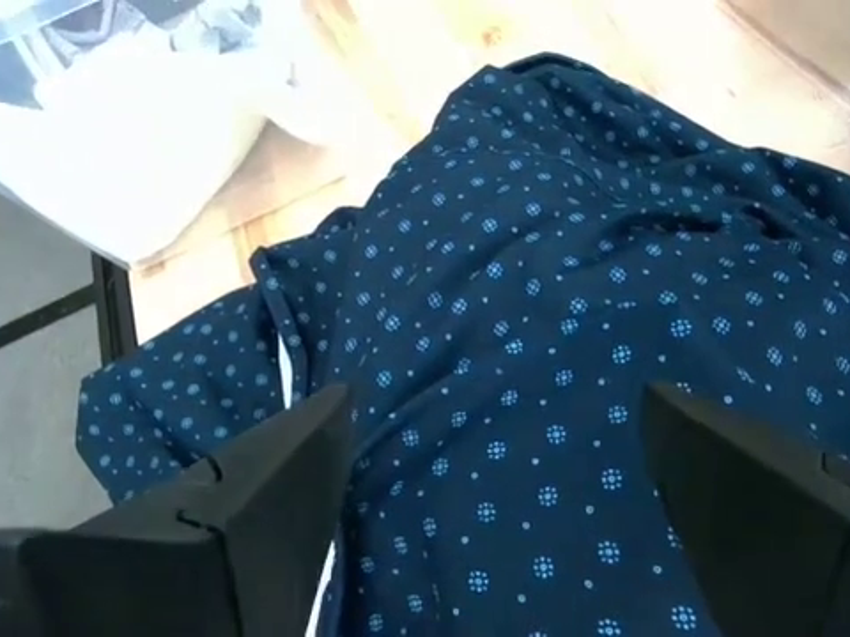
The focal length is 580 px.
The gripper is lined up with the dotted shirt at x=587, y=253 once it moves 0.028 m right and 0.012 m up.
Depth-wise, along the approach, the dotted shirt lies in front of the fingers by 0.071 m.
